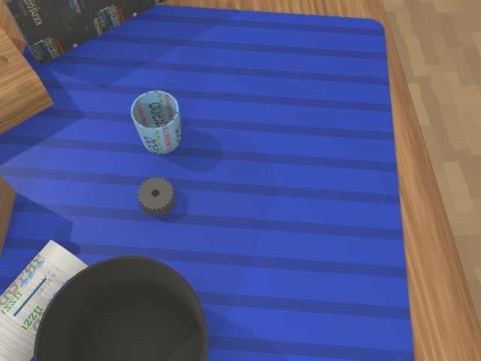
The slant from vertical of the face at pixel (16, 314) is 78°.
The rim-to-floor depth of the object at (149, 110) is 5 cm.
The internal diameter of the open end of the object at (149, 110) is 4 cm.
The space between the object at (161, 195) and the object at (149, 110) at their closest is 3 cm.
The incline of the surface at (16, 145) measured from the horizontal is 0°.
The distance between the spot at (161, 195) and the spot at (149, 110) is 9 cm.
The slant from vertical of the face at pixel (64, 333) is 3°.
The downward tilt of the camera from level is 63°.
